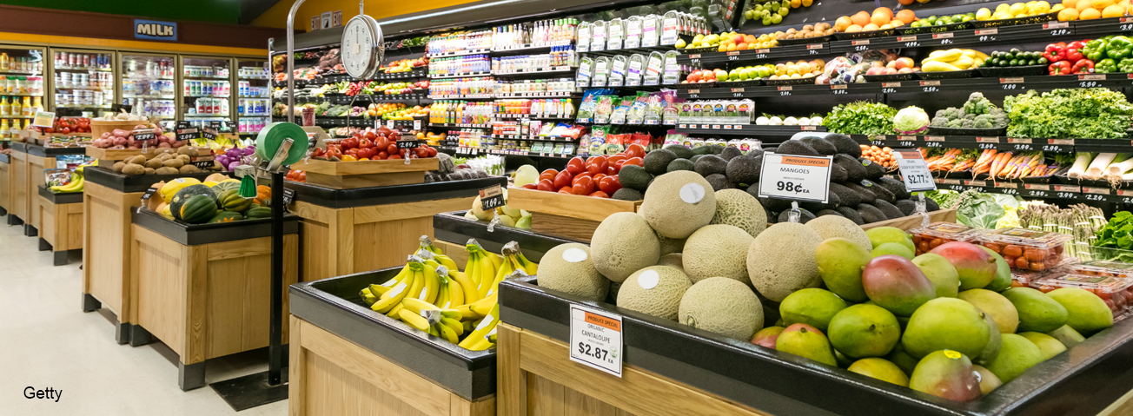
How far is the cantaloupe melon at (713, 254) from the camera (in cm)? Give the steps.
Edge pixels: (681, 253), (747, 253)
Real size ≈ 12.8 cm
Apparent size = 747 − 681 = 66 px
Focal length ≈ 720 px
Distance from the camera = focal length × real size ÷ apparent size = 720 × 12.8 ÷ 66 = 139.6 cm
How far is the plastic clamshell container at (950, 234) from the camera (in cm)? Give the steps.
Edge pixels: (914, 243), (983, 229)
Real size ≈ 17.8 cm
Apparent size = √((983 − 914)² + (243 − 229)²) = 70 px
Distance from the camera = focal length × real size ÷ apparent size = 720 × 17.8 ÷ 70 = 183.1 cm
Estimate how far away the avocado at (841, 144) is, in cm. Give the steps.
Edge pixels: (824, 138), (861, 149)
Real size ≈ 12.1 cm
Apparent size = √((861 − 824)² + (149 − 138)²) = 39 px
Distance from the camera = focal length × real size ÷ apparent size = 720 × 12.1 ÷ 39 = 223.4 cm
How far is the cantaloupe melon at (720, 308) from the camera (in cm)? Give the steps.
Edge pixels: (680, 300), (764, 323)
Real size ≈ 15.3 cm
Apparent size = √((764 − 680)² + (323 − 300)²) = 87 px
Distance from the camera = focal length × real size ÷ apparent size = 720 × 15.3 ÷ 87 = 126.6 cm
